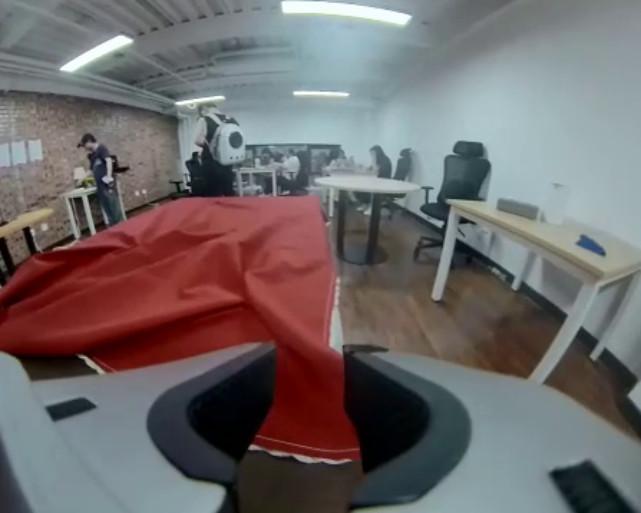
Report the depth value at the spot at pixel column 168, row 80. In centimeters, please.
Close to 302.3 cm.
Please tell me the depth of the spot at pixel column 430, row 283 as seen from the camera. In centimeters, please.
Its depth is about 168.7 cm.
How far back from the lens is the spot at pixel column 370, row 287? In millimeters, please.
I'd estimate 1631 mm.
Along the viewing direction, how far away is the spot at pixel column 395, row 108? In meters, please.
I'd estimate 3.560 m.
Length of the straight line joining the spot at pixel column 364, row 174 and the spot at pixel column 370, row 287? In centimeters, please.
Best guess: 217.5 cm.
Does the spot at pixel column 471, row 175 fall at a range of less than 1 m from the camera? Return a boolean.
false
